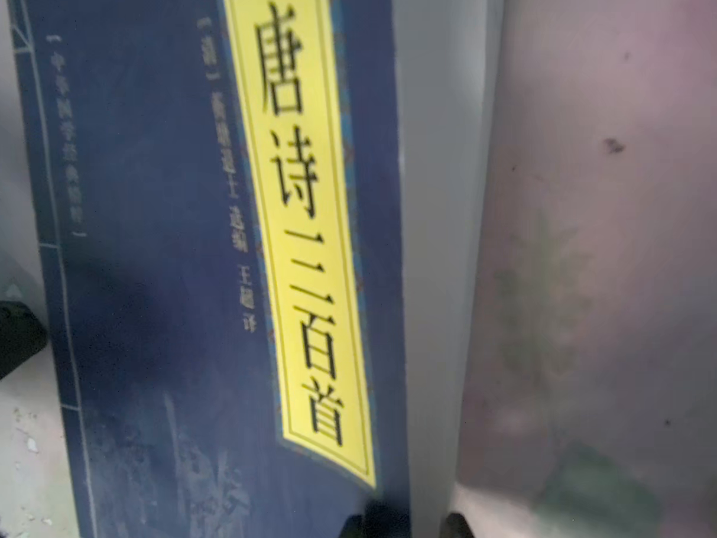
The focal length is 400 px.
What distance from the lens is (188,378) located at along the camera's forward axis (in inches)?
4.55

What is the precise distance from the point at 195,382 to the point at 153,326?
0.76 inches

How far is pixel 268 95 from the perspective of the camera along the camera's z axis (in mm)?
85

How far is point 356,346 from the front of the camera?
0.090 metres

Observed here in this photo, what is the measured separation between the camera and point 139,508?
13.7 cm

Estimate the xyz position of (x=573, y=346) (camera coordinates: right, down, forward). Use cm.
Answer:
(5.2, 1.7, 9.1)

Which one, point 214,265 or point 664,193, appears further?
point 214,265

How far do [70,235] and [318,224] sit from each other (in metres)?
0.089

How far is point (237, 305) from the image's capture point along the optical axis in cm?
10.2

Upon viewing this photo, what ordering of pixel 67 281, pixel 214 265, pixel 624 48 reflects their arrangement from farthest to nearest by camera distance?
pixel 67 281, pixel 214 265, pixel 624 48

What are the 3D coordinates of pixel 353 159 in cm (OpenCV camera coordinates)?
(-0.1, -2.0, 8.0)

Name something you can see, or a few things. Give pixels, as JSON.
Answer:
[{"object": "page block", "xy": [432, 457]}]

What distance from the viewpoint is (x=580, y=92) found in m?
0.084

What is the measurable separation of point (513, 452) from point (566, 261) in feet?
0.158

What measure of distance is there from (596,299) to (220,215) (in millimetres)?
90

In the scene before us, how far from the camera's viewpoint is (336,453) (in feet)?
0.325

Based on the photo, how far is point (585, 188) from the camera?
86 millimetres

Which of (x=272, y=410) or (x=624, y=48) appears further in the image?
(x=272, y=410)
